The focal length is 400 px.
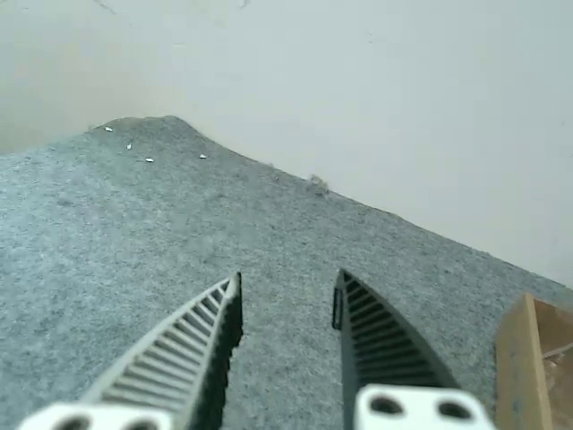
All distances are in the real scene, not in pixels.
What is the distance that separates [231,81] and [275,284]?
0.32 meters

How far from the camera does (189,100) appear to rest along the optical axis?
0.55m

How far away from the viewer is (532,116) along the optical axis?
38.8 centimetres

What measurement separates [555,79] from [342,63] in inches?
8.12

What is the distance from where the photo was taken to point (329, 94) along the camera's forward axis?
477mm

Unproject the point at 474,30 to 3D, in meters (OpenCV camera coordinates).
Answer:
(0.177, -0.175, 0.378)

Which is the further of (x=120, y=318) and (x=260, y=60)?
(x=260, y=60)

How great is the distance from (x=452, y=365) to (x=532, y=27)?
0.30 metres

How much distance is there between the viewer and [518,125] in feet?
1.30

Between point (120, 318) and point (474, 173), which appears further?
point (474, 173)

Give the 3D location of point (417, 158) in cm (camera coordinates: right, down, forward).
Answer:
(15.1, -6.8, 46.0)

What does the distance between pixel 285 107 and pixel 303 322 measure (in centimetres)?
31.4

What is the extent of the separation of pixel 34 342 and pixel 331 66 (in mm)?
388

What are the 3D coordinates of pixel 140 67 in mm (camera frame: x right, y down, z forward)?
(-199, -207, 559)

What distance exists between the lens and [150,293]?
0.27 metres

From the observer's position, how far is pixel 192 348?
0.323 ft

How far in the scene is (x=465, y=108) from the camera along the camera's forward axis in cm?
41.4

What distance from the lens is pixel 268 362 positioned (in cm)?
24.2

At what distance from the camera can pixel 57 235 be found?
0.984 feet

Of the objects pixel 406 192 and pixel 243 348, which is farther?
pixel 406 192

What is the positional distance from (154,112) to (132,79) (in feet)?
0.17
